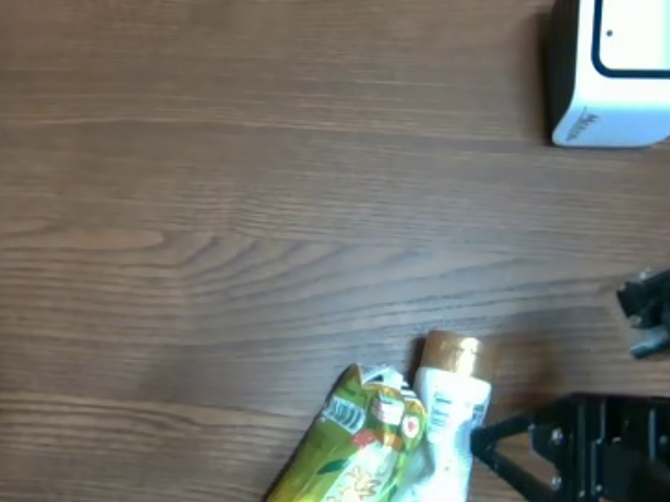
As the crow flies, the pouch at <342, 473> to the scanner at <637, 39> is 34.6 cm.
As the crow flies, the spot at pixel <418, 334> to the spot at pixel <613, 423> is 16.9 cm.
As the crow flies, the spot at pixel <458, 288> to the spot at pixel <331, 464> is 15.8 cm.
As the crow flies, the spot at pixel <469, 226> to the spot at pixel <11, 45> is 38.4 cm.
